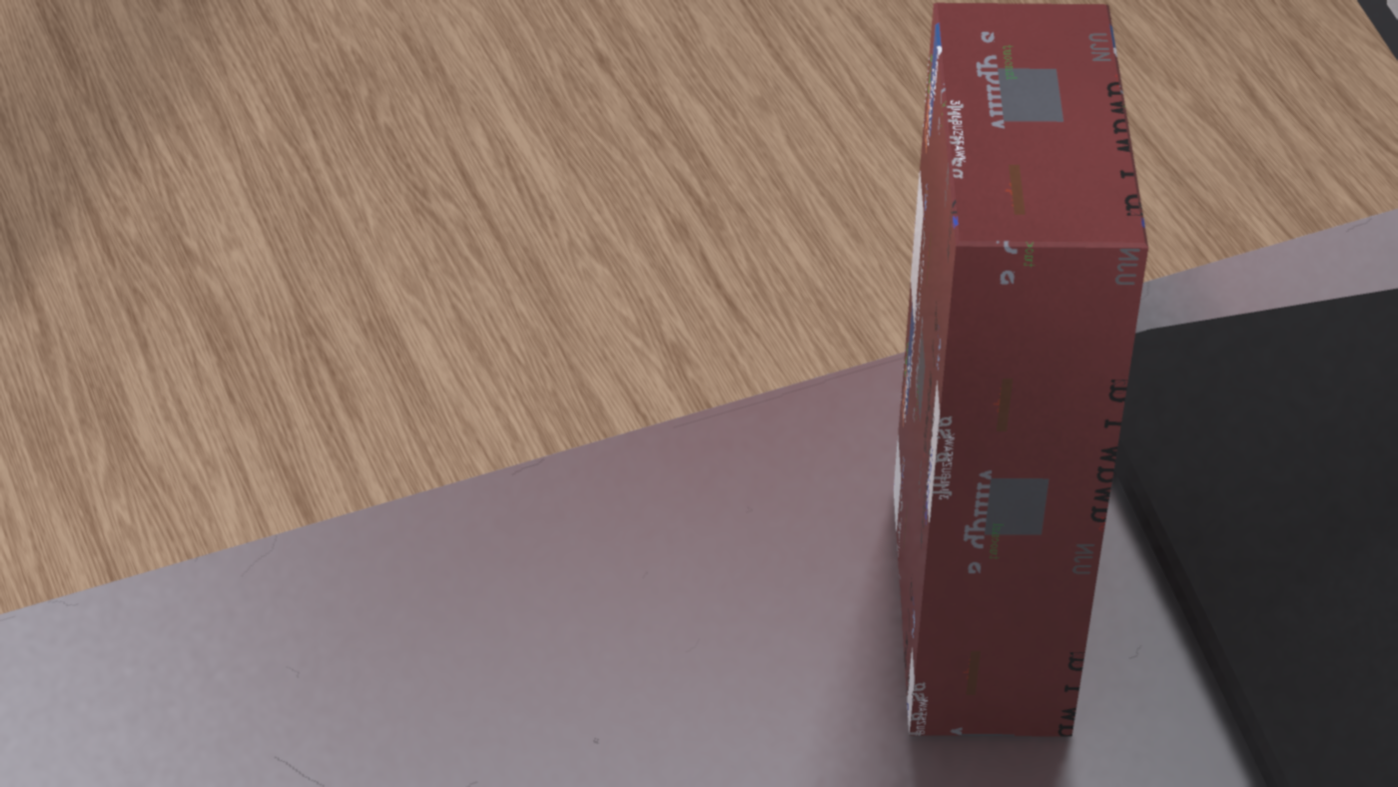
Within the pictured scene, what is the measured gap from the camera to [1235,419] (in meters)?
0.801

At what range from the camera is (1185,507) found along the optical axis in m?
0.777

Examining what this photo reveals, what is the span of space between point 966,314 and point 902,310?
1247mm

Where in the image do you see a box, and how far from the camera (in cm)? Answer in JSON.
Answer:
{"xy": [1014, 363], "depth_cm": 64.3}

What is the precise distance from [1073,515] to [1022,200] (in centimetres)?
8.6

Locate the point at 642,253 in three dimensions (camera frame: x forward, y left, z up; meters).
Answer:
(1.914, 0.037, 0.092)

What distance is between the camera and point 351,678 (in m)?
0.745

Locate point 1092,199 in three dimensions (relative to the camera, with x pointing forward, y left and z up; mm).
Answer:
(629, -85, 42)

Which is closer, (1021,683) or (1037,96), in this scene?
(1037,96)

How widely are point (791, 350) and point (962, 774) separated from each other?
1131 mm

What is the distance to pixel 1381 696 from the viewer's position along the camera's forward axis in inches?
28.80

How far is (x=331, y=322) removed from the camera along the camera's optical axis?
6.115 feet

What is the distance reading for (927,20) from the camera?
209.7 cm

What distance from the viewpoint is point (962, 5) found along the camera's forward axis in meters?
0.678

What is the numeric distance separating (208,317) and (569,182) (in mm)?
263

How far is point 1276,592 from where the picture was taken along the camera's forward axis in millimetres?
756

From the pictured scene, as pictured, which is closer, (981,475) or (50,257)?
(981,475)

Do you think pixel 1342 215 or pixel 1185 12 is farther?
pixel 1185 12
